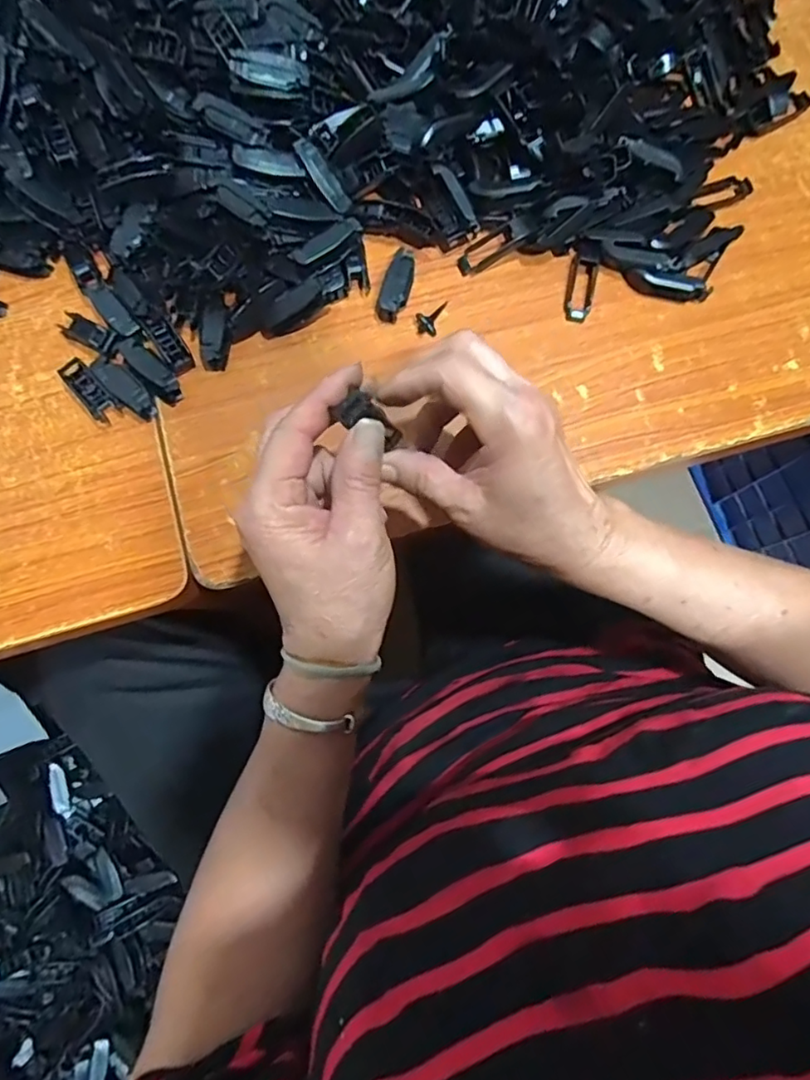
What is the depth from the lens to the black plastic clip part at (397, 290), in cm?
40.5
